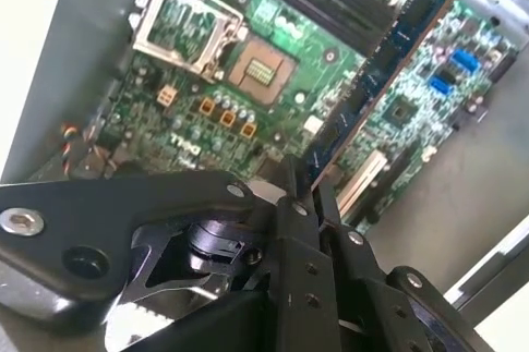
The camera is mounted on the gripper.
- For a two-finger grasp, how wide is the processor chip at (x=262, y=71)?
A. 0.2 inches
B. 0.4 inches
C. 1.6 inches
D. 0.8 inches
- C.
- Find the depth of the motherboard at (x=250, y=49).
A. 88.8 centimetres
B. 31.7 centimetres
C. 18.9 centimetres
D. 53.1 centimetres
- B.
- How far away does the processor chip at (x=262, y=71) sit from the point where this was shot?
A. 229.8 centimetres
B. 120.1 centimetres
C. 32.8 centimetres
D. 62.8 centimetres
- C.
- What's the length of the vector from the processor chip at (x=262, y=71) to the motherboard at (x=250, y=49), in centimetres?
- 1.9 centimetres.
